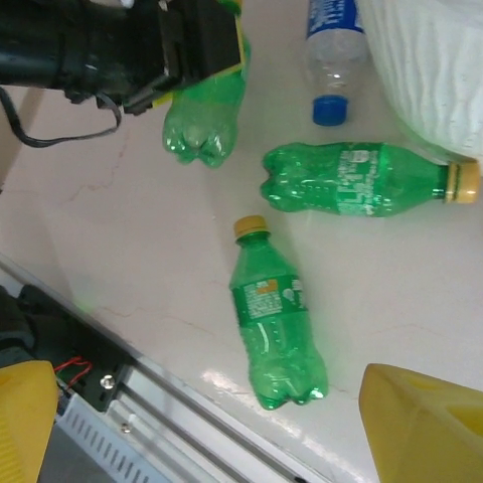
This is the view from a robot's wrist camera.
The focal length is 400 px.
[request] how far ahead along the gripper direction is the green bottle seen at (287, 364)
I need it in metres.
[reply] It's 0.158 m.
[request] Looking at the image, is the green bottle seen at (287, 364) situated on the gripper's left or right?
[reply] Confirmed: right.
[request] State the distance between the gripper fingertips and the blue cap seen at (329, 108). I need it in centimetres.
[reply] It's 31.6 cm.
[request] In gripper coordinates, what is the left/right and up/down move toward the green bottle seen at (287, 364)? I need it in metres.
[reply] You'd move 0.061 m to the right and 0.147 m down.
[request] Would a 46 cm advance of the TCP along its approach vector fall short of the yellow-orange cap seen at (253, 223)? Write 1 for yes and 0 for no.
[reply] 0
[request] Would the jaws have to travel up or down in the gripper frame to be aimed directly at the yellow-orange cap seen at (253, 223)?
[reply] Shift down.
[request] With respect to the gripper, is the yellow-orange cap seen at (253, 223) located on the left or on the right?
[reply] For the yellow-orange cap seen at (253, 223), it's right.
